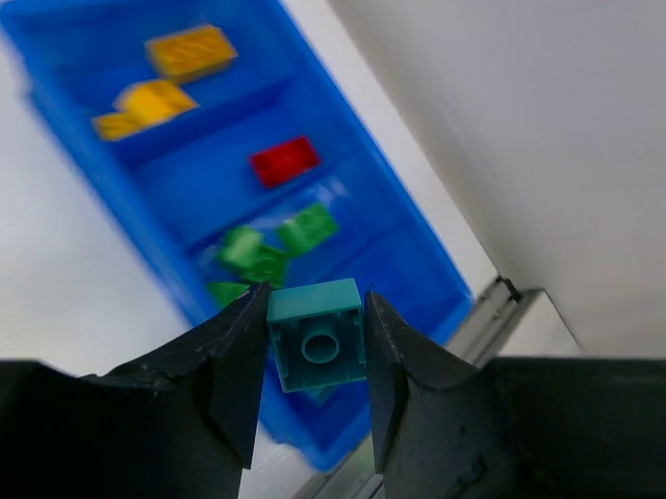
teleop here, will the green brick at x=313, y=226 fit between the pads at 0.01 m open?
Nope
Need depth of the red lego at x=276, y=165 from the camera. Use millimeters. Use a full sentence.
The distance between the lens and the red lego at x=276, y=165 is 361 mm.
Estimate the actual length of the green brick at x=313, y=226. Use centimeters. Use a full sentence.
The longest side of the green brick at x=313, y=226 is approximately 5 cm.
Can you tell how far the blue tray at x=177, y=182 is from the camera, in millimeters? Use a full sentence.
Looking through the camera, the blue tray at x=177, y=182 is about 336 mm away.
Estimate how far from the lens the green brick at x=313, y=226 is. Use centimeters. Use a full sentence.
The distance from the camera to the green brick at x=313, y=226 is 37 cm.
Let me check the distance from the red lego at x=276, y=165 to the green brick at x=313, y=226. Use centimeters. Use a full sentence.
The segment joining the red lego at x=276, y=165 and the green brick at x=313, y=226 has a length of 6 cm.
